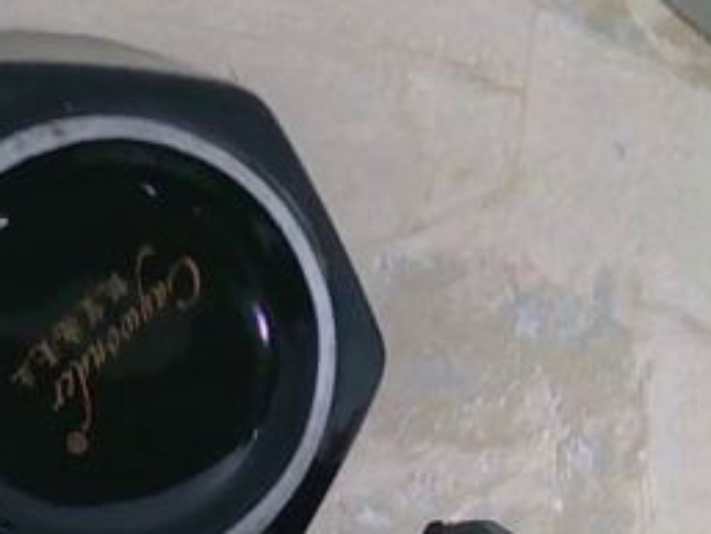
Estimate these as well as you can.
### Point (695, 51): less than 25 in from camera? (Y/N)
Y.

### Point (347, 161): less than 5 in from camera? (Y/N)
N.

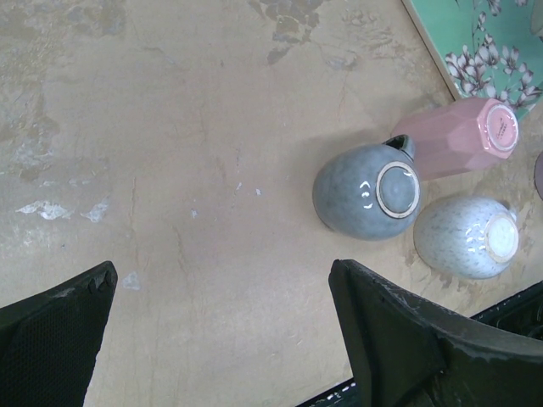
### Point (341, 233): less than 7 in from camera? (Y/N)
N.

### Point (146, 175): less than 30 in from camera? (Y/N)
Y.

